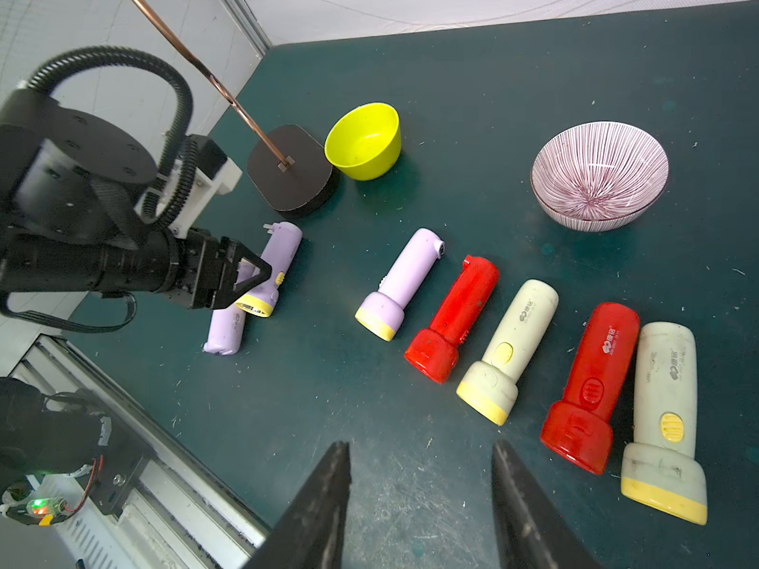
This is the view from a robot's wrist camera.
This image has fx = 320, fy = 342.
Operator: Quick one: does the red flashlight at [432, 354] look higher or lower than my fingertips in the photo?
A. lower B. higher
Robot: B. higher
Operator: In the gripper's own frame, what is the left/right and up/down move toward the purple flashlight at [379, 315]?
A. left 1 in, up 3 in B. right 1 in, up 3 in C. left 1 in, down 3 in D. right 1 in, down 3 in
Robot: C. left 1 in, down 3 in
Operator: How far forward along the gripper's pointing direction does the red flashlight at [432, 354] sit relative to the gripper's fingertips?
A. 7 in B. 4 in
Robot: A. 7 in
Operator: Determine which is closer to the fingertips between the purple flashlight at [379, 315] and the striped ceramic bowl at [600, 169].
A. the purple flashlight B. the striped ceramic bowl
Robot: A. the purple flashlight
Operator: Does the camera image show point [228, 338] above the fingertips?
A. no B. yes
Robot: B. yes
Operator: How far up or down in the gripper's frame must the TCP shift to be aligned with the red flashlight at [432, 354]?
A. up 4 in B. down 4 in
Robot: B. down 4 in
